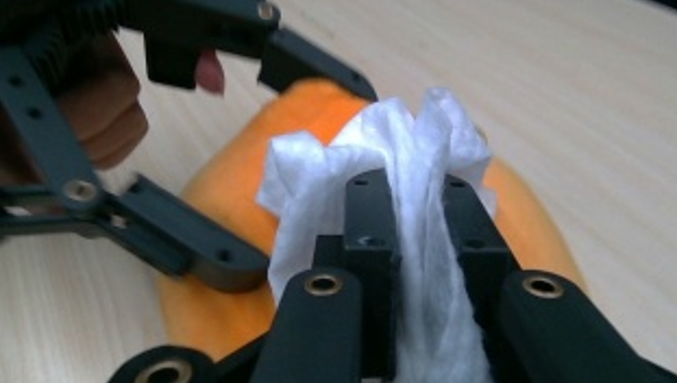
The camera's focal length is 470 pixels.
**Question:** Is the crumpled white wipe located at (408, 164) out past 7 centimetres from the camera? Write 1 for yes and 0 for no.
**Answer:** 1

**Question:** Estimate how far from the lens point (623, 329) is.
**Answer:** About 21.3 centimetres

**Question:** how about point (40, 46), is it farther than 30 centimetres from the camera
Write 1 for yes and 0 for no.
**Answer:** 0

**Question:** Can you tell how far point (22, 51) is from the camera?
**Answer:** About 12.9 centimetres

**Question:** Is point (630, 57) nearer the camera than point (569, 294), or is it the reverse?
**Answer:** Point (569, 294)

